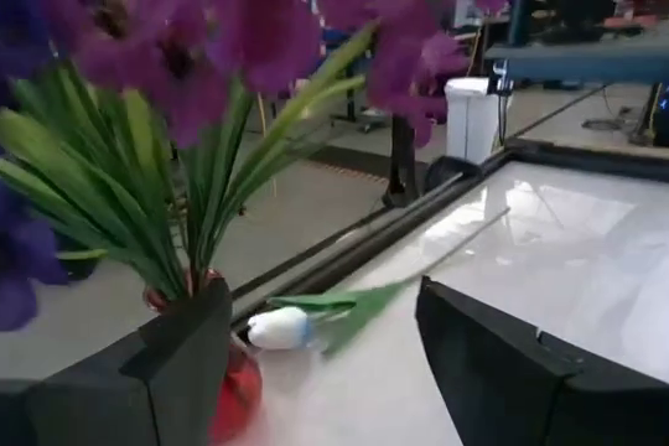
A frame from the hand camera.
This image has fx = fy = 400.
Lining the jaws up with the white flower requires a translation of 0.018 m to the left and 0.118 m down.
